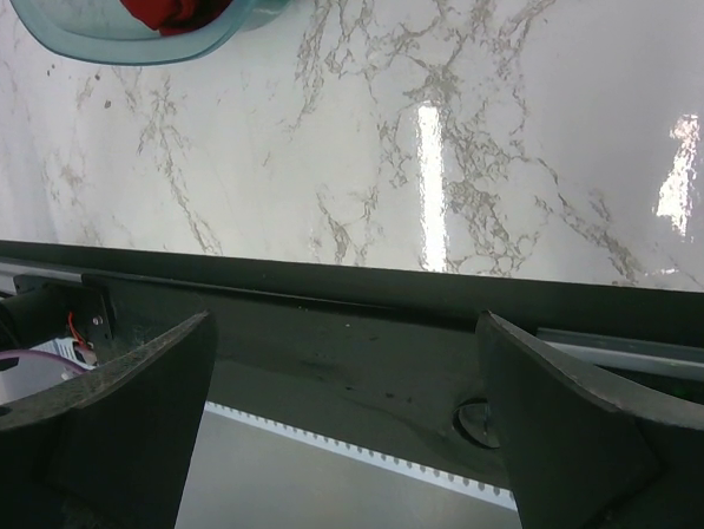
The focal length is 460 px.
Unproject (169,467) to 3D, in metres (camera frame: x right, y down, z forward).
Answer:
(-0.044, 0.049, 0.111)

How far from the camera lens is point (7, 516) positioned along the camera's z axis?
6.3 cm

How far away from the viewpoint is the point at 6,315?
0.484 metres

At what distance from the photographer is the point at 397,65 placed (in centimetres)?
27.4

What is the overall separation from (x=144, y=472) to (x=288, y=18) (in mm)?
291

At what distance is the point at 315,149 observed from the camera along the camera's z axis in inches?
12.60

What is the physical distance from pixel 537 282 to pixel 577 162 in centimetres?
7.2

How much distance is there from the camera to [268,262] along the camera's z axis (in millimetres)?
376

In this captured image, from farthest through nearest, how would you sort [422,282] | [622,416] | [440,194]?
[422,282] > [440,194] > [622,416]

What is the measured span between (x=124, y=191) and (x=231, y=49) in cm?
19.4

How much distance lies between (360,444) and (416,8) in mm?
312

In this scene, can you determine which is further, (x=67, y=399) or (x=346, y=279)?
(x=346, y=279)

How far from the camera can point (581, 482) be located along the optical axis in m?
0.083

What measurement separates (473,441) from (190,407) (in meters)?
0.234

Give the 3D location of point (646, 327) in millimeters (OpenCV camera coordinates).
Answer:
(161, 35, 251)

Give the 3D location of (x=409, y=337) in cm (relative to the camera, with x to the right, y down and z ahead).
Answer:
(4.0, 5.0, 32.3)

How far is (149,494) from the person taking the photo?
100 mm

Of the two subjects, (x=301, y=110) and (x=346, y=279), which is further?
(x=346, y=279)

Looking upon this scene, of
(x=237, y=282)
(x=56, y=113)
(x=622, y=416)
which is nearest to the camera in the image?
(x=622, y=416)

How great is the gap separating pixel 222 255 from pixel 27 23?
21.1 cm

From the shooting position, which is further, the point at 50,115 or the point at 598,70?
the point at 50,115

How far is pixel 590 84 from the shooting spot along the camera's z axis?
22.8 centimetres

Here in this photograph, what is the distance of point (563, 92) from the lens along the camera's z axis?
23.5cm
